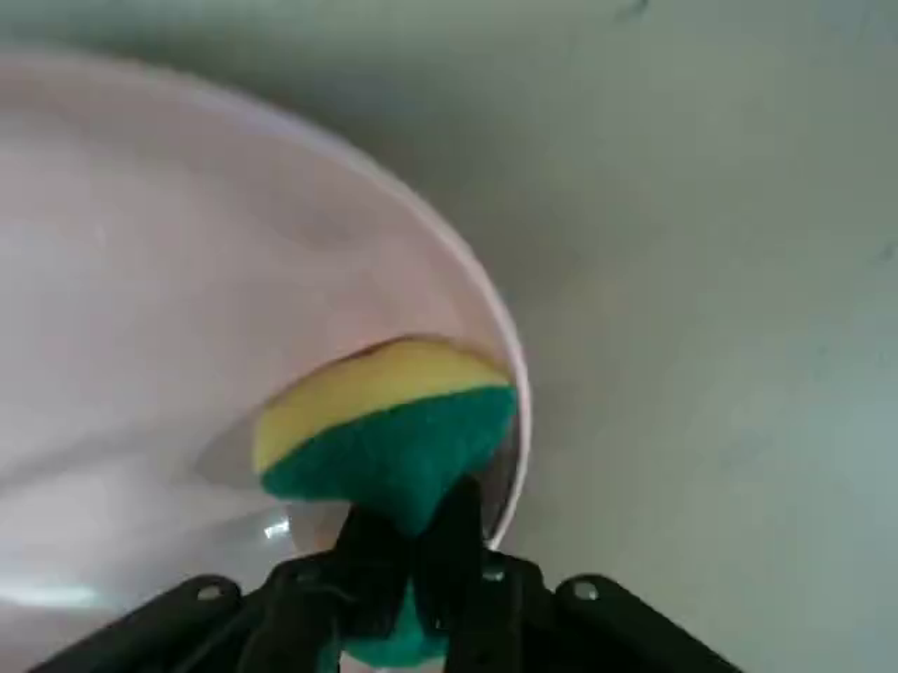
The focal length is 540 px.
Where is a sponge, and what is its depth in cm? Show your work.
Position in the image: (382, 428)
Edge pixels: (281, 395), (490, 457)
Size in pixels = √((490 - 281)² + (457 - 395)²) = 218 px
Real size ≈ 5.9 cm
Distance = focal length · real size / size in pixels = 540 · 5.9 / 218 = 14.6 cm
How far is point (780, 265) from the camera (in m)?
0.19
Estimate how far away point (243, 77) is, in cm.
11.6
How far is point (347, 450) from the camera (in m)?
0.14
